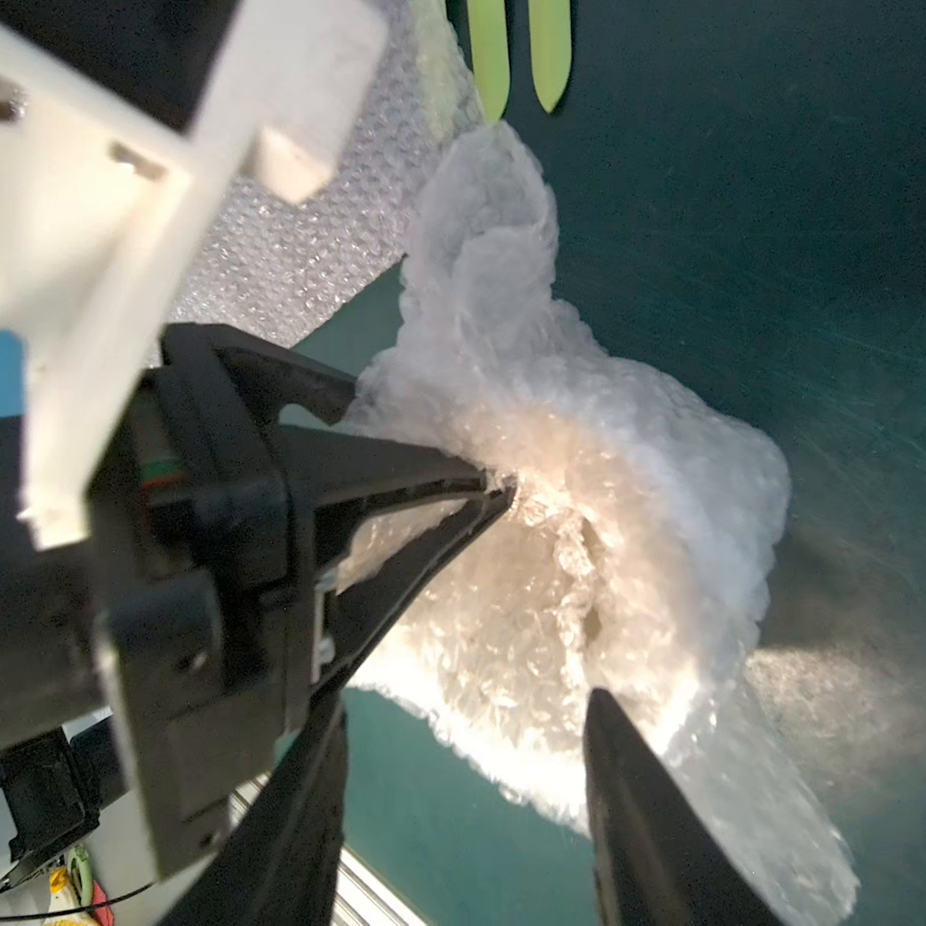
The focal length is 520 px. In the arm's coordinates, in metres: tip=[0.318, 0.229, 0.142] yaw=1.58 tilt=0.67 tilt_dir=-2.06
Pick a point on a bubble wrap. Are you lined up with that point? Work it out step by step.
Bubble wrap: pixel (610, 589)
Where the gripper would land if lowered vertically: (554, 638)
Gap right in the image ~ 0.014 m
Gap up in the image ~ 0.017 m
Image right, in the arm's axes = (cos(yaw), sin(yaw)) = (cos(1.58), sin(1.58)) = (-0.009, 1.000)
Image up, in the arm's axes = (-sin(yaw), cos(yaw)) = (-1.000, -0.009)
Move = gap right * image right + gap up * image up = 0.014 * (-0.009, 1.000) + 0.017 * (-1.000, -0.009) = (-0.017, 0.014) m
Goal = tip + move = (0.318, 0.229) + (-0.017, 0.014) = (0.301, 0.243) m
Length of the move = sqrt((-0.017)**2 + 0.014**2) = 0.022 m
Lined up (within 0.02 m)? 0.022 >= 0.02, so no
